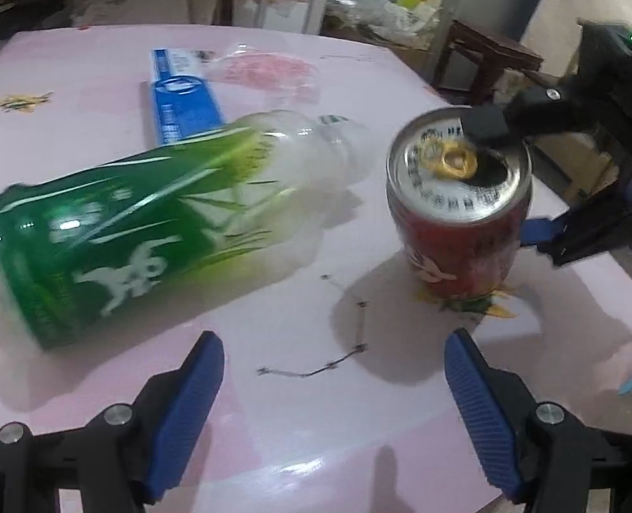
[INFO] the spot at pixel (474, 397) or the spot at pixel (288, 151) in front: spot at pixel (474, 397)
[INFO] the spot at pixel (507, 236) z distance from camera (inches): 5.7
[INFO] the spot at pixel (170, 195)/the spot at pixel (423, 107) farther from lens: spot at pixel (423, 107)
[INFO] lens-to-spot at pixel (57, 390) distance (inches): 5.4
[INFO] the spot at pixel (423, 107) → the spot at pixel (170, 195) length (inches): 14.3
[INFO] depth to the spot at pixel (527, 34) (inches): 61.0
[INFO] the spot at pixel (507, 236) to the spot at pixel (57, 390) straight line (inches): 7.8
[INFO] dist the spot at pixel (288, 151) to the spot at pixel (474, 397) (inches): 5.2
